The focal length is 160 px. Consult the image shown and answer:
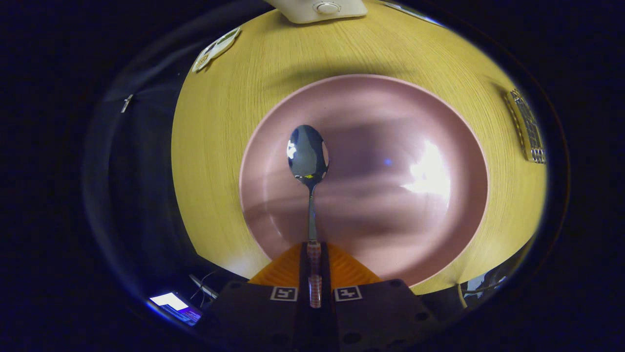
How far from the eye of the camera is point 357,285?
7.3cm

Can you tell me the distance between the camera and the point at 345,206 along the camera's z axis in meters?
0.13

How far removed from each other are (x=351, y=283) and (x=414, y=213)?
8.0cm

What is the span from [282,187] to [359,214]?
0.245 ft

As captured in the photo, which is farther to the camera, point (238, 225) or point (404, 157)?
point (238, 225)

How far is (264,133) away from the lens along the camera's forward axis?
13.5 centimetres

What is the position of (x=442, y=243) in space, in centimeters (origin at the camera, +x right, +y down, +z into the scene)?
(10.8, 6.0, 9.6)

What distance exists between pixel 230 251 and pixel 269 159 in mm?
193

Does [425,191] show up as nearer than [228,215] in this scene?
Yes

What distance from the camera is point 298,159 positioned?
135 millimetres

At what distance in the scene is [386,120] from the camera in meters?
0.11

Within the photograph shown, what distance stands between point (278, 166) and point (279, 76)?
0.13 metres

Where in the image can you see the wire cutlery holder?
(529, 128)

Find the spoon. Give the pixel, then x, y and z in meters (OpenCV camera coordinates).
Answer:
(308, 162), at (-0.007, -0.020, 0.132)

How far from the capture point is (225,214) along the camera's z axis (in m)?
0.20

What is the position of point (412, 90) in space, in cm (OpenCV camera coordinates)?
(6.9, -7.7, 8.2)

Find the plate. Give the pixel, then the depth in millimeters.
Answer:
(439, 234), 99 millimeters

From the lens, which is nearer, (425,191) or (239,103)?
(425,191)

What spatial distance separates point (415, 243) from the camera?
110 mm

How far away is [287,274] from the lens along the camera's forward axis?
0.09 metres
